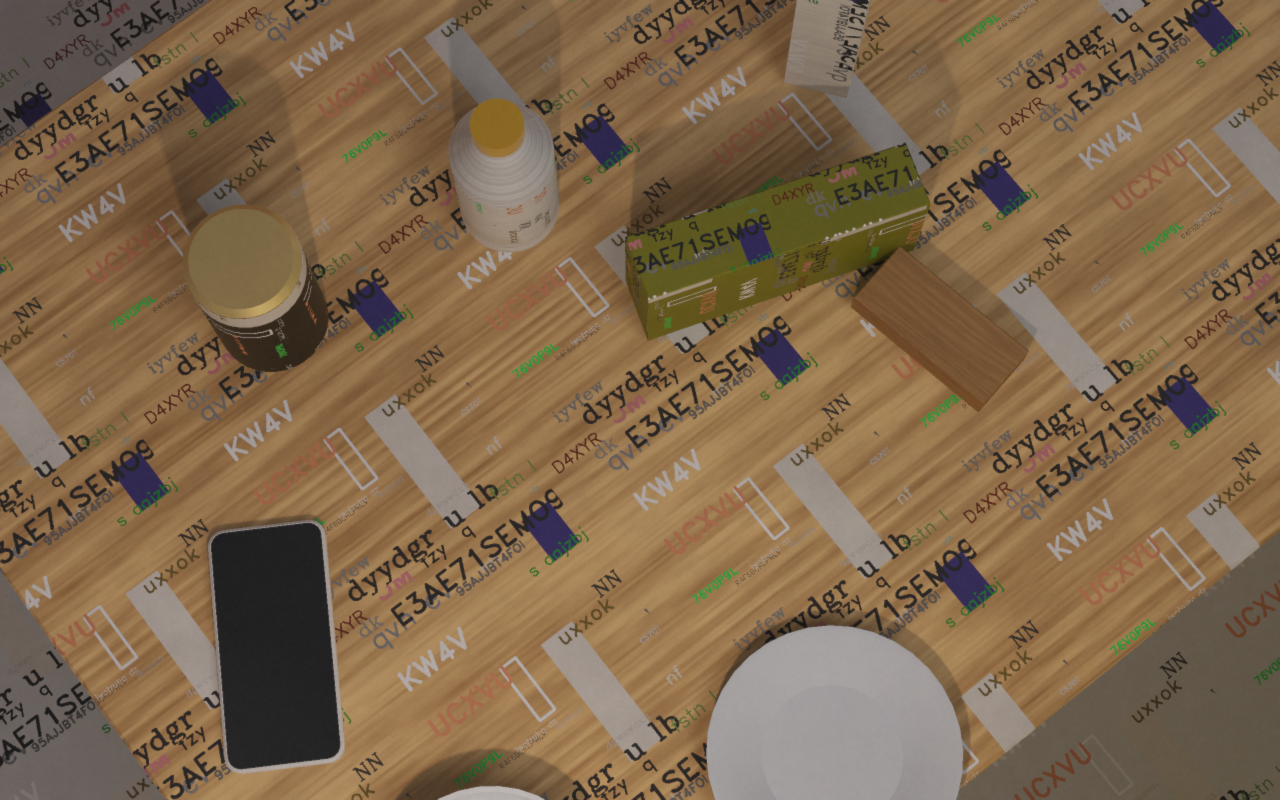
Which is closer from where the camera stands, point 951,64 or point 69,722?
point 951,64

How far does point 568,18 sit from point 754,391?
10.40 inches

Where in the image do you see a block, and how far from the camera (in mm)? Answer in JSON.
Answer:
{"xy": [939, 328], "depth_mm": 1380}

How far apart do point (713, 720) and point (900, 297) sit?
0.897ft

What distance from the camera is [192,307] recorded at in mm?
1407

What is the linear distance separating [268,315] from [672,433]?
0.25 m

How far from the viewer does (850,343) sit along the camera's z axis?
1.40 meters

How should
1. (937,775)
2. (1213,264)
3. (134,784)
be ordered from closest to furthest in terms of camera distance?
1. (937,775)
2. (1213,264)
3. (134,784)

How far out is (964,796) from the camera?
7.133ft

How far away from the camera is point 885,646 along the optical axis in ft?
4.38

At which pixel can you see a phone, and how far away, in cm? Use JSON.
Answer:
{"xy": [276, 647], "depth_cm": 134.7}

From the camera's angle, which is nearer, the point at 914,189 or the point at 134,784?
the point at 914,189

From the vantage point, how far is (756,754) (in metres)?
1.33

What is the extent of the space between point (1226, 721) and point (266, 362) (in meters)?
1.17

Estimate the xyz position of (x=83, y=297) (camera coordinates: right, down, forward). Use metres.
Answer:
(-0.334, -0.062, 1.408)

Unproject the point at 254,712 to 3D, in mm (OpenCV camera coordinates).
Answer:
(-220, 178, 1338)

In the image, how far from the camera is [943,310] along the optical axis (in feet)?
4.54

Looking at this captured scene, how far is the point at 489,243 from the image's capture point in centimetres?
140.6

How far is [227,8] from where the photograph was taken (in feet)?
4.77
